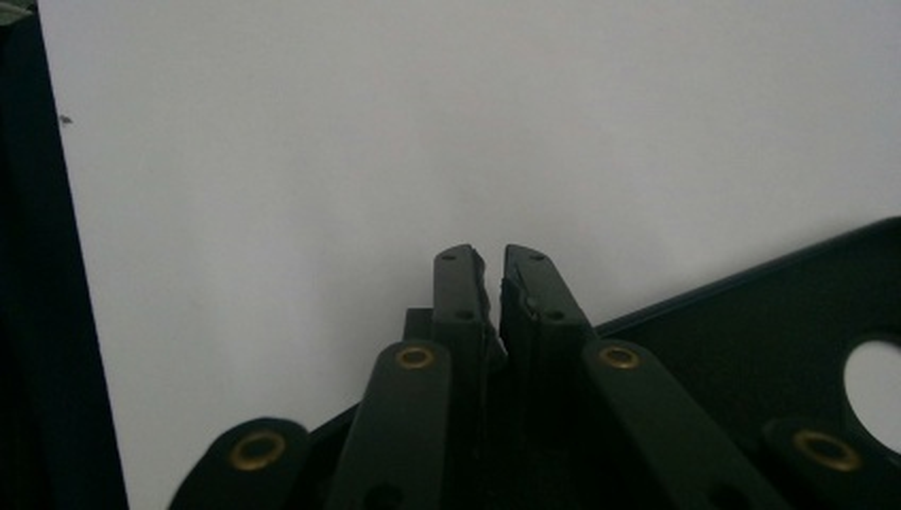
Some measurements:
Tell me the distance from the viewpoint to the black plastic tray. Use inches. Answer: ~4.7 inches
